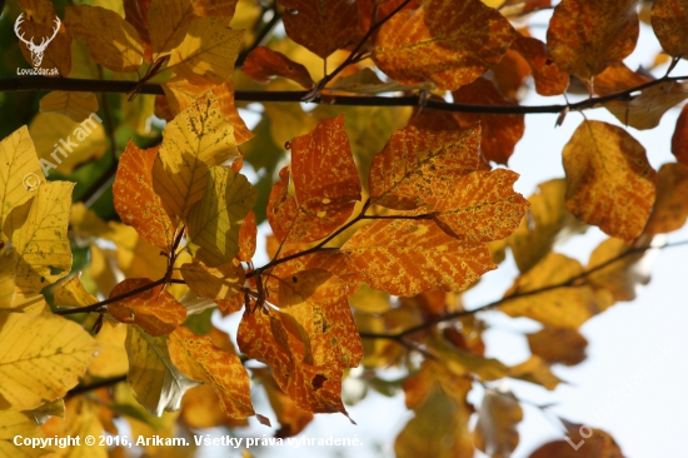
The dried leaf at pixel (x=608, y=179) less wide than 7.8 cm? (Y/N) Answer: Y
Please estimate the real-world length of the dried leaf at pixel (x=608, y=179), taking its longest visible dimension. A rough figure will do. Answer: 7 cm
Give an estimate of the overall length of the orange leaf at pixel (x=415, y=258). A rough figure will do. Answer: 7 cm
